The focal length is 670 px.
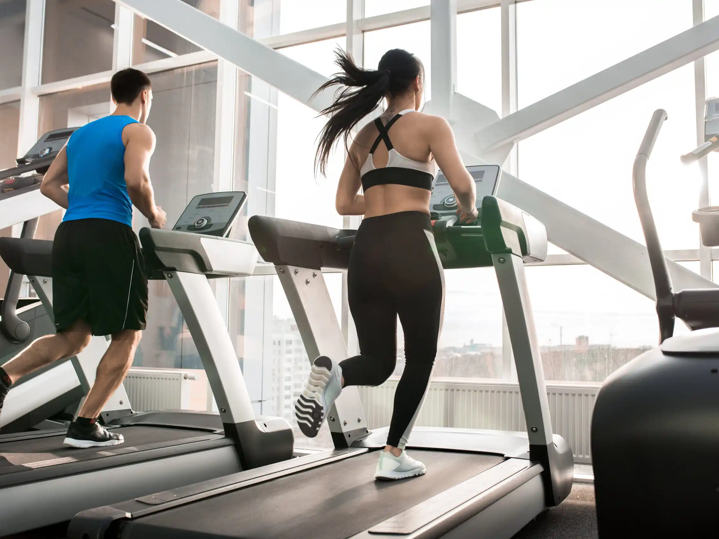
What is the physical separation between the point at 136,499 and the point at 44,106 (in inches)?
210

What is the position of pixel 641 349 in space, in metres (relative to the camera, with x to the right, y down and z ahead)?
(1.63, 0.46, 3.89)

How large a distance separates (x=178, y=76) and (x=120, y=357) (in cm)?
342

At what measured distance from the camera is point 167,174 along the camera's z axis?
546 centimetres

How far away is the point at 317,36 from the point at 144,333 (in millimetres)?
2701

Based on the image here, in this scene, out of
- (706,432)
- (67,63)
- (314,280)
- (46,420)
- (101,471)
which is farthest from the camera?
(67,63)

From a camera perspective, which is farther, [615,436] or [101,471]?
[101,471]

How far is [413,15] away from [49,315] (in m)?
3.04

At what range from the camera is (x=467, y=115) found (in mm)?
3651

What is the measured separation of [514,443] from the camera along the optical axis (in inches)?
110

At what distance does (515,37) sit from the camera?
14.5 feet

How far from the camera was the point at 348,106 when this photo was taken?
2135 millimetres

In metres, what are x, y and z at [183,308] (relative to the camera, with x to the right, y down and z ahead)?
(-0.79, 0.17, 2.98)

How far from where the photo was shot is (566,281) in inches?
162

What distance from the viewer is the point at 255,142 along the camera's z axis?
5.24 meters

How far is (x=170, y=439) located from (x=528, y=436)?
1.59m

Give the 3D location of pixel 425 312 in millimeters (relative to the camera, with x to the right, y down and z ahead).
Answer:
(200, 132, 2053)

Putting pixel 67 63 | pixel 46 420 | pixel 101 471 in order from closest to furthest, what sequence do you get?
pixel 101 471
pixel 46 420
pixel 67 63

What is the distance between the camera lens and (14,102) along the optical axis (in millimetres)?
6409

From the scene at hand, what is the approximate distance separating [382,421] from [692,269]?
81.7 inches

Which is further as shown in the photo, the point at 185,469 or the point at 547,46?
the point at 547,46

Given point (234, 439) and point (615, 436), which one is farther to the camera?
point (234, 439)

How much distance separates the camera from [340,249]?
9.02ft
